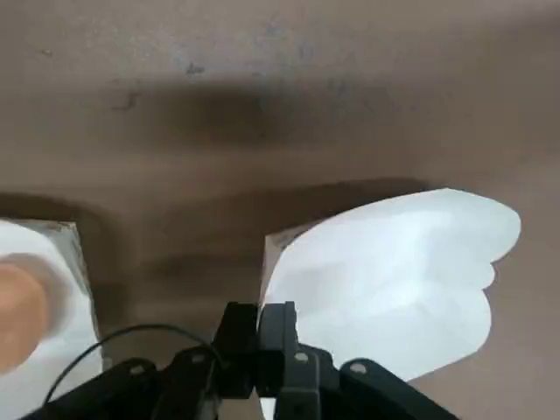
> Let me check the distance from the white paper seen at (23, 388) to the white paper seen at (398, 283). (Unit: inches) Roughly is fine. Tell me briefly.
Around 9 inches, point to point.
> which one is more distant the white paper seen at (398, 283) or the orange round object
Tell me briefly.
The farther one is the white paper.
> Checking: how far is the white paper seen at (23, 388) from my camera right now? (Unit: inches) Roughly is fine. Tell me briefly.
The camera is 7 inches from the white paper seen at (23, 388).
